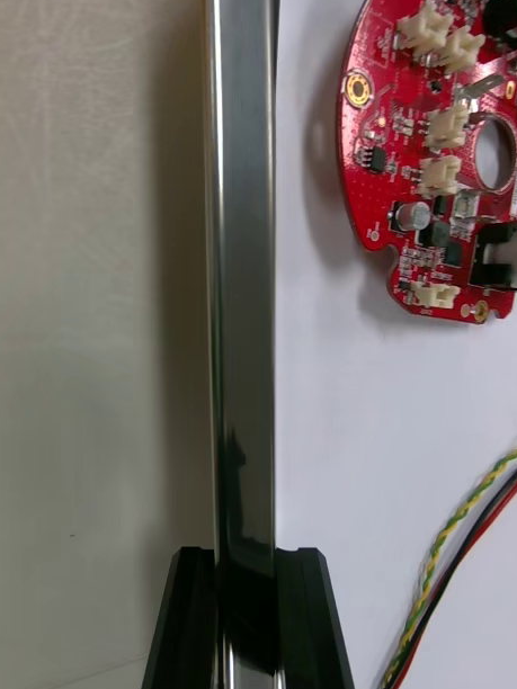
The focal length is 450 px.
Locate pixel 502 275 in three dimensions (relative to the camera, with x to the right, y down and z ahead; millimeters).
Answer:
(72, -21, 132)

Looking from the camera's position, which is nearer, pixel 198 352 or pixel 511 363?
pixel 198 352

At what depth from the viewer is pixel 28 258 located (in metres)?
0.10

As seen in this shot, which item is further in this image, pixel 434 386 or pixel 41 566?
pixel 434 386

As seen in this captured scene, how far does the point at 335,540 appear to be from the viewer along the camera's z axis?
0.14 meters

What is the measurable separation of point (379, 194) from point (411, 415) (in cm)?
7.1

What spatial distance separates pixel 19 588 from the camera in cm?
11.4

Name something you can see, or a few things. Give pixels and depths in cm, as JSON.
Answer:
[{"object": "board", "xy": [440, 154], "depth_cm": 12.6}]

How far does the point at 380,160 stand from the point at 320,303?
0.136 ft

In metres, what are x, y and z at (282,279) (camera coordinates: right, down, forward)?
(0.007, -0.018, 0.123)

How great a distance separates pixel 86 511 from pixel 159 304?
2.30 inches

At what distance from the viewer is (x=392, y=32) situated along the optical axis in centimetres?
11.4

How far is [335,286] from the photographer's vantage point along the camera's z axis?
12.9cm

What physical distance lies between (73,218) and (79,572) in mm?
93

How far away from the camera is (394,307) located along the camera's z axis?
5.39 inches

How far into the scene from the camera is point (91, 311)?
0.357 feet

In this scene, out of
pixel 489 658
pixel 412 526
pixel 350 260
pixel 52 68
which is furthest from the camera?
pixel 489 658

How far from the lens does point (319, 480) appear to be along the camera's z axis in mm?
139
